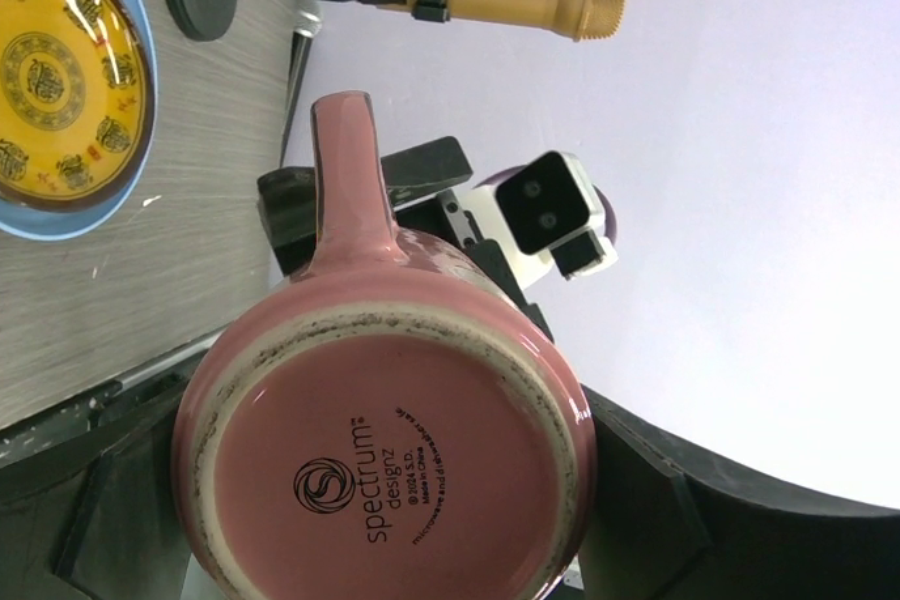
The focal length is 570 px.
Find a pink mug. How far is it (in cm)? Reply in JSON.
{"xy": [385, 451], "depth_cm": 10.4}
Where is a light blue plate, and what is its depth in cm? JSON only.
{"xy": [34, 225], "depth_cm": 34.6}
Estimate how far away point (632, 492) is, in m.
0.09
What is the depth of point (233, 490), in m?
0.10
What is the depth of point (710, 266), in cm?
71.1
